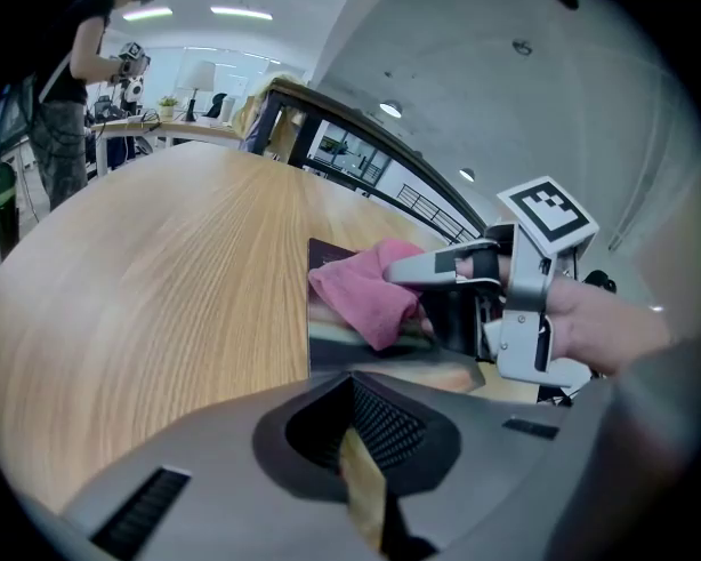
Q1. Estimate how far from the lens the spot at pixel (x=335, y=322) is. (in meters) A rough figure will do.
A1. approx. 0.14 meters

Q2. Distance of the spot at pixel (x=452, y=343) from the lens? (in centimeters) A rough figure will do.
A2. approx. 15 centimeters

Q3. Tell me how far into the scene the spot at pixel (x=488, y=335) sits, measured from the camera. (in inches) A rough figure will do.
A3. approx. 4 inches

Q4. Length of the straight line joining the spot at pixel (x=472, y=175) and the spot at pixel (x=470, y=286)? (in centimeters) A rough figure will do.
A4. approx. 626 centimeters

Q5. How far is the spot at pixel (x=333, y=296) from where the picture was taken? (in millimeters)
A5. approx. 148 millimeters

